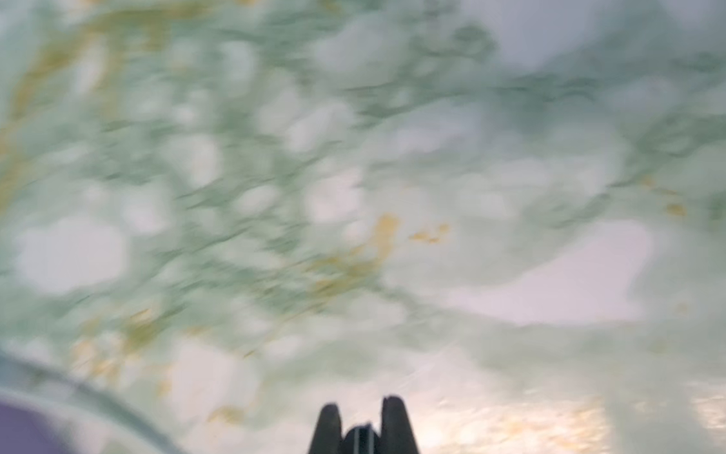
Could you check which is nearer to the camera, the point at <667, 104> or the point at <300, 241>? The point at <667, 104>.
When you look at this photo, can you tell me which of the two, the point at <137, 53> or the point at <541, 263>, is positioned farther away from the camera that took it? The point at <137, 53>.
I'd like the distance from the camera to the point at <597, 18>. 12.3 centimeters.
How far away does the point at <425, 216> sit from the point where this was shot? 15.1 centimeters.
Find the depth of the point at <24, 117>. 19.2 centimeters.
